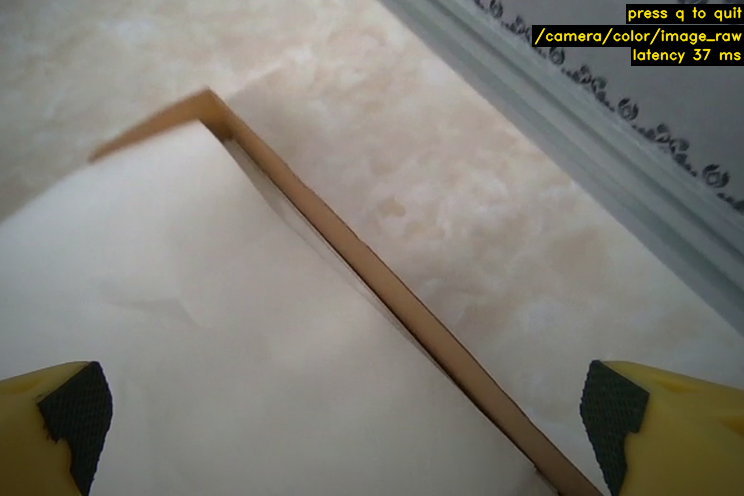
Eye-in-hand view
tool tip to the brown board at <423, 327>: 11 centimeters
